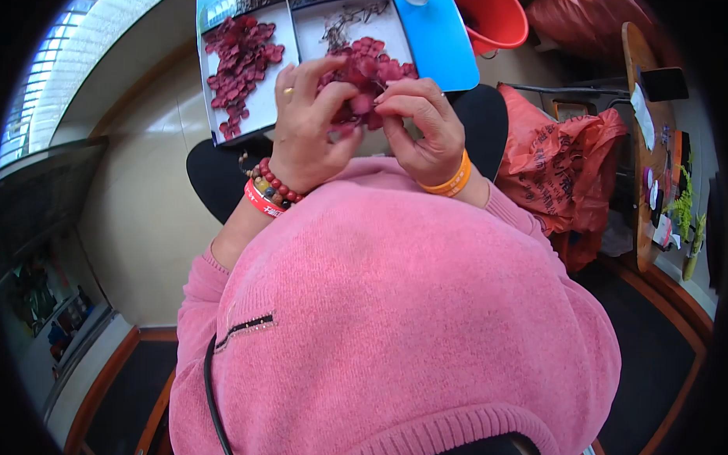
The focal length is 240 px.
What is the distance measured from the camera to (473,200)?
0.816ft

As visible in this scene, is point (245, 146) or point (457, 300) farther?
point (245, 146)

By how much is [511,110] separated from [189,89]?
4.055 ft

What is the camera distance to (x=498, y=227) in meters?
0.161

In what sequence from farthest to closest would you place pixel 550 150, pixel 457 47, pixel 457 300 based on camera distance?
pixel 550 150 → pixel 457 47 → pixel 457 300

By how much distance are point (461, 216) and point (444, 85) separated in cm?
37.3

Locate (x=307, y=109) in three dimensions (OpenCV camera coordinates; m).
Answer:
(-0.048, -0.101, 0.183)

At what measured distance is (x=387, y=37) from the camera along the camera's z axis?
0.370 metres

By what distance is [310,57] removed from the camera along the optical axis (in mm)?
377

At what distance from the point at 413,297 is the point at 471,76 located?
1.647 ft

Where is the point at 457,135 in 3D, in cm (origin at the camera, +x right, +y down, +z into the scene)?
(7.9, -7.8, 18.0)

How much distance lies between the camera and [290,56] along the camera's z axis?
0.367 meters

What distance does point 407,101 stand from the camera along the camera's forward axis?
0.169 m

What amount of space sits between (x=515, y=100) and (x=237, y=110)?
0.812 metres

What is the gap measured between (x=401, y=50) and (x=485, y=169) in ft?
0.995

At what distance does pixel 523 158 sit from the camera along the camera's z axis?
55.8cm

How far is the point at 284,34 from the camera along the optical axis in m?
0.342

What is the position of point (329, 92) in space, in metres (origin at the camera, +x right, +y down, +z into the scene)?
(-0.030, -0.118, 0.184)

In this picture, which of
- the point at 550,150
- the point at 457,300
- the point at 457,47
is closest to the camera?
the point at 457,300

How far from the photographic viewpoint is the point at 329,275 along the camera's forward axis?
13.9cm

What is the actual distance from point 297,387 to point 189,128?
115.5 cm
